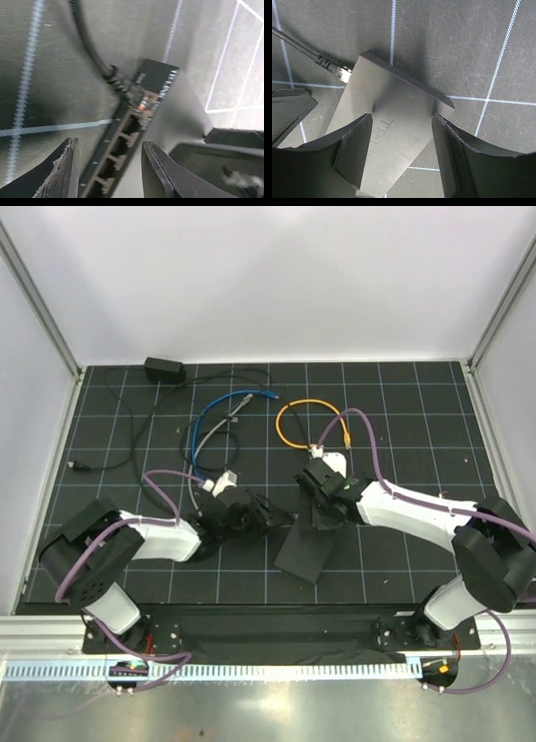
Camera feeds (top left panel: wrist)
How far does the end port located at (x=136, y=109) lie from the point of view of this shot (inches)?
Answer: ~6.8 in
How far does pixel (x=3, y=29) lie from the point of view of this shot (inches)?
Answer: ~4.4 in
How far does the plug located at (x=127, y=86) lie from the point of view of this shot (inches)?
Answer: ~6.4 in
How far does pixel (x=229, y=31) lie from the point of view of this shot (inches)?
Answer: ~11.3 in
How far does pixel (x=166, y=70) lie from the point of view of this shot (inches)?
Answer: ~7.1 in
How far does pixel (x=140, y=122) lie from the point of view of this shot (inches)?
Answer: ~6.8 in
